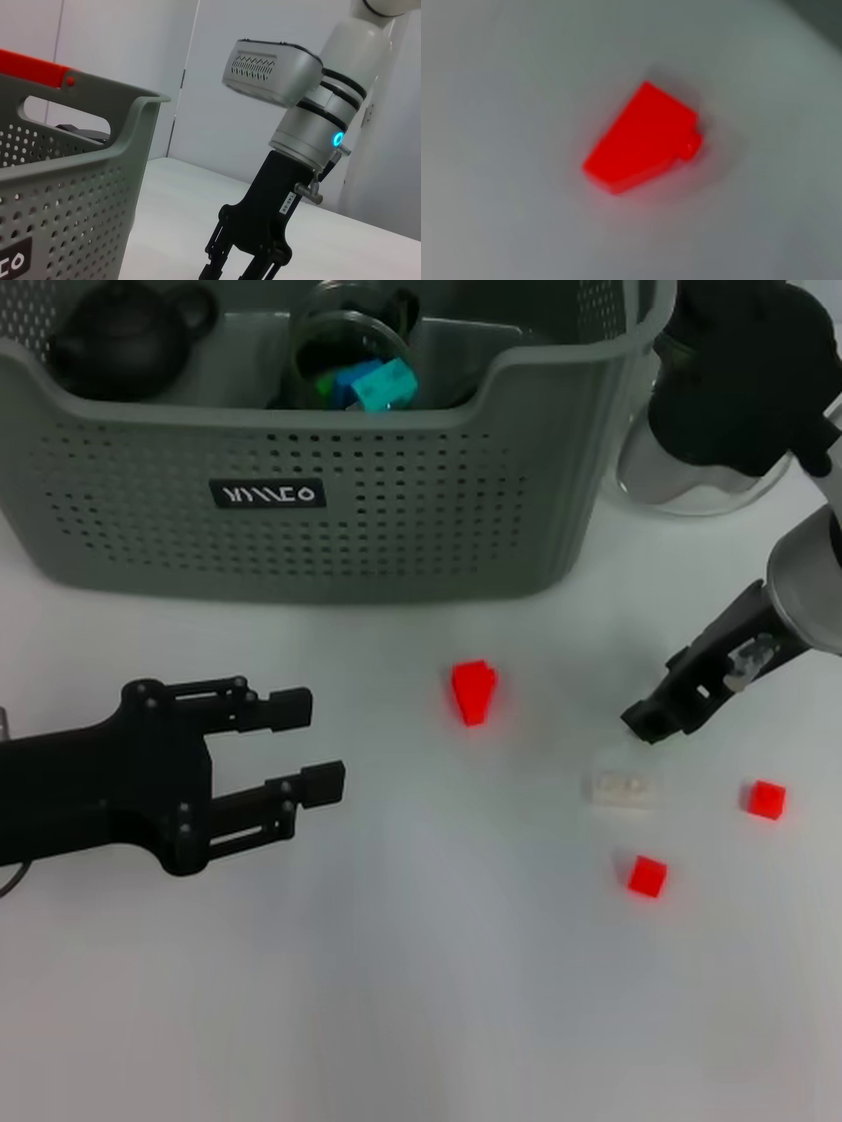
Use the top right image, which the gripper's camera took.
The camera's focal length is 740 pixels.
The red wedge block at (643,138) is approximately 34 millimetres in width.
